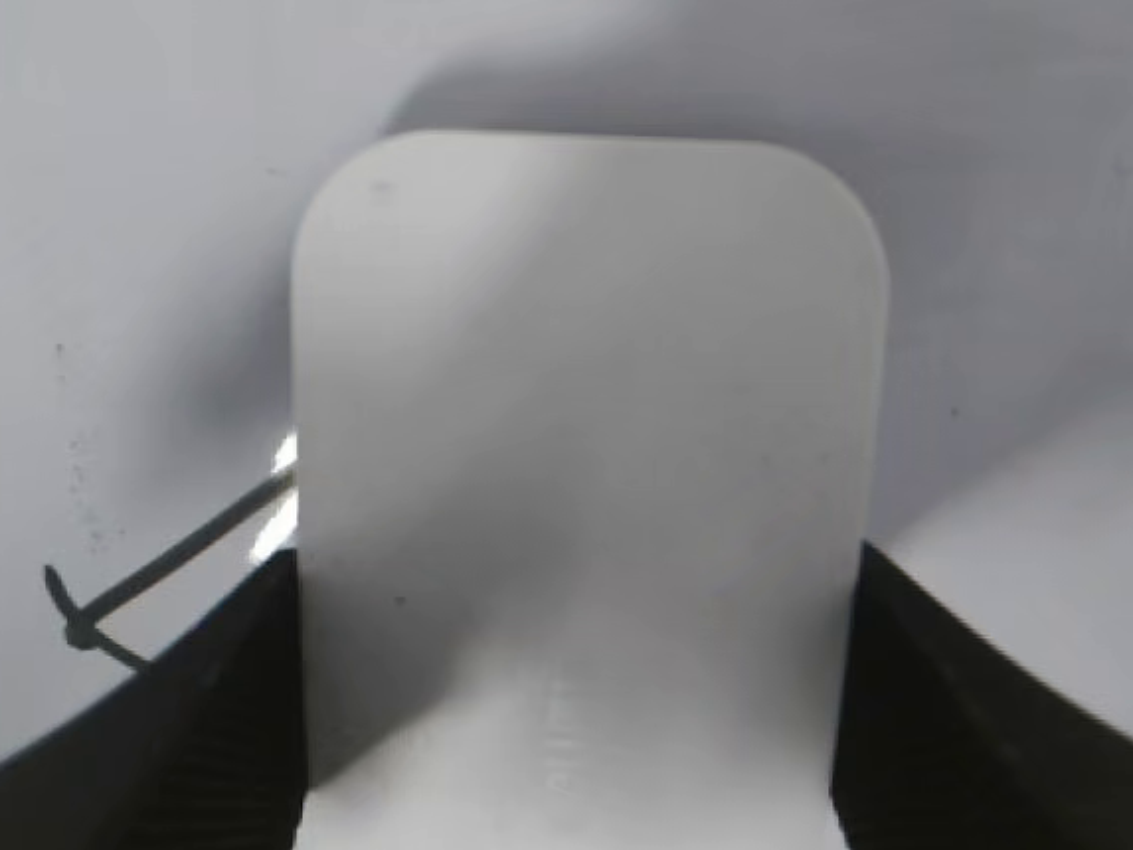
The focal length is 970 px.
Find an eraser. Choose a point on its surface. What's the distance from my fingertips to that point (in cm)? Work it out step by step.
Where the fingertips would meet: at (566, 606), depth: about 12.1 cm
Eraser: at (582, 518), depth: about 11.0 cm
Forward = object depth - fingertip depth = 11.0 - 12.1 = -1.1 cm
Right of the fingertips: about 0.2 cm
Down from the fingertips: about -1.2 cm
Straight-line distance = sqrt(forward^2 + right^2 + down^2) = sqrt((-1.1)^2 + 0.2^2 + (-1.2)^2) = 1.6 cm
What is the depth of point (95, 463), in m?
0.15
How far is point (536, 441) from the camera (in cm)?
10.8
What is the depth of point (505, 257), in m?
0.10
